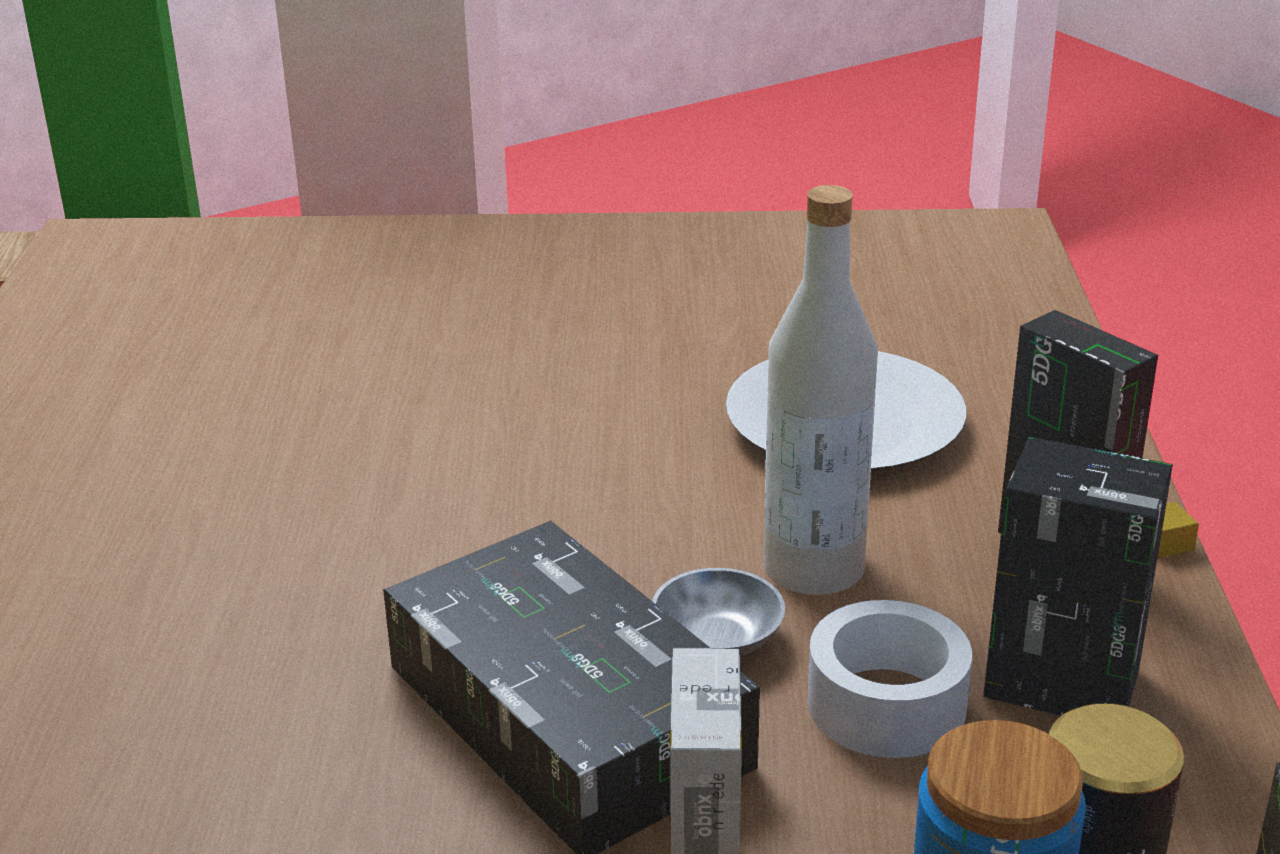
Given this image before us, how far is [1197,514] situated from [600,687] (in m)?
1.74

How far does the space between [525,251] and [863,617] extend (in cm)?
73.5

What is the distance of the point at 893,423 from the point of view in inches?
58.98

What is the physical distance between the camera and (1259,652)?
2.34 metres

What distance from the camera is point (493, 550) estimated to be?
4.049 ft

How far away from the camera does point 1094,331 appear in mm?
1260

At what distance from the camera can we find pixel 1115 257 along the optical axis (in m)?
3.37

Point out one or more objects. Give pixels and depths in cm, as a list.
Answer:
- bottle (820, 415): 122.0 cm
- box (553, 679): 111.2 cm

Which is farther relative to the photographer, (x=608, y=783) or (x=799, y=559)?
(x=799, y=559)

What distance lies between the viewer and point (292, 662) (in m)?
1.24

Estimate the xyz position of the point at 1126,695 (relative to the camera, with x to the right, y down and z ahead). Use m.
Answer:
(0.316, 0.174, 1.150)

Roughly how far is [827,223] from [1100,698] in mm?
359

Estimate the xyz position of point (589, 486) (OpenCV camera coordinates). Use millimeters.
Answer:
(-41, 48, 1428)

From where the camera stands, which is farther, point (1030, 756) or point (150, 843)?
point (150, 843)

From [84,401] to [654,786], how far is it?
0.73 metres

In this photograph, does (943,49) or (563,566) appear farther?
(943,49)

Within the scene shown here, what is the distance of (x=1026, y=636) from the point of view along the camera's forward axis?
1.16 metres

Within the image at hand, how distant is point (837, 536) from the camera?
1.27 metres
